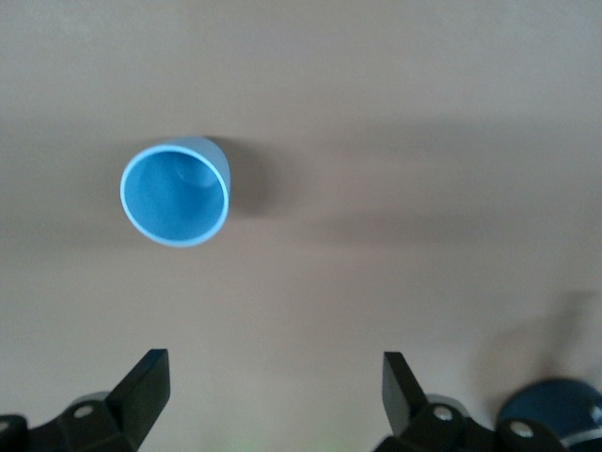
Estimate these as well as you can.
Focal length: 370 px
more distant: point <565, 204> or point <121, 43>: point <565, 204>
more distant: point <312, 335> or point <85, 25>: point <312, 335>
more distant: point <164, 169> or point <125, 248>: point <125, 248>
